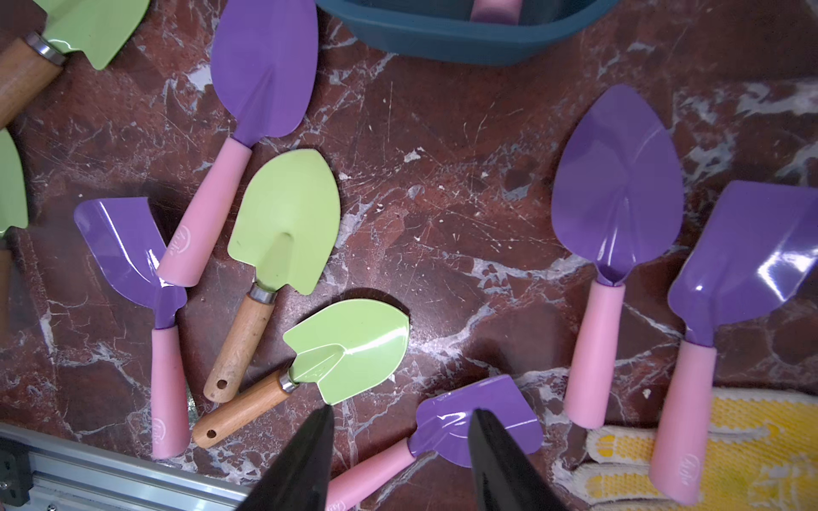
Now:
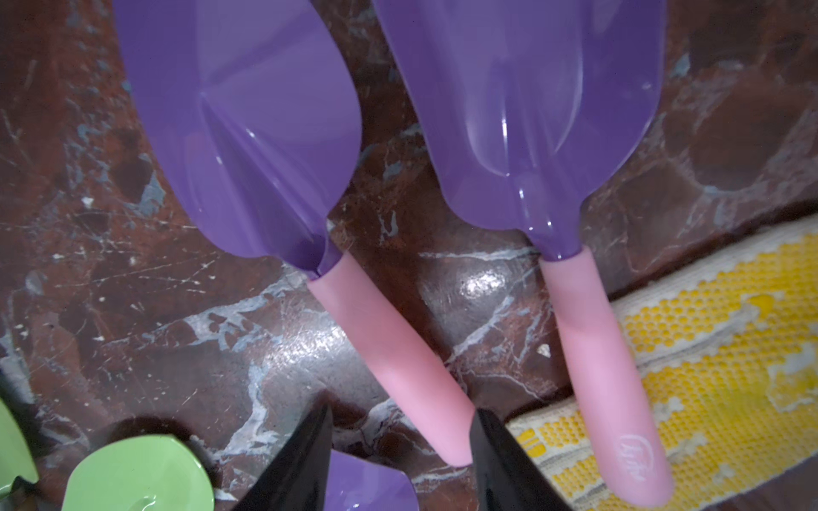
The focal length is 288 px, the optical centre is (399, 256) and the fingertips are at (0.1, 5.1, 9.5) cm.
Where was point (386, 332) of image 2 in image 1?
[613, 332]
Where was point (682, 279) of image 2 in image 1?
[743, 392]
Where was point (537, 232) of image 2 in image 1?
[692, 326]
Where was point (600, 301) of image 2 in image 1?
[710, 377]
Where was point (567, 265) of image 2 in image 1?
[702, 350]
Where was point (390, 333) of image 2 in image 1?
[614, 333]
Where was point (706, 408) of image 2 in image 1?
[714, 476]
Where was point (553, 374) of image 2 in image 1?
[641, 410]
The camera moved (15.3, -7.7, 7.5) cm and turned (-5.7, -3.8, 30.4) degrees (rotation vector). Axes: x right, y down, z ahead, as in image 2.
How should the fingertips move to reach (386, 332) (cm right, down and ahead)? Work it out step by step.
In image 1: (613, 332)
Lens distortion: small
With the camera's turn undone = (613, 332) rotated by (5.7, 3.8, -30.4) degrees = (645, 178)
Parallax in x = 645 - 386 = 259 px
Pixels from centre = 645 - 399 = 246 px
Depth = (focal length · move right - pixels from centre · move ahead) / parallax = (288 · 15.3 - 246 · 7.5) / 259 = (4406.4 - 1845) / 259 = 2561.4 / 259 = 9.9 cm
Right of the camera ≈ -0.5 cm
Down from the camera ≈ 2.4 cm
Offset = (right, down, depth) - fingertips = (-0.5, 2.4, 9.9) - (0.1, 5.1, 9.5) = (-0.6, -2.7, 0.4) cm
Between the fingers? no
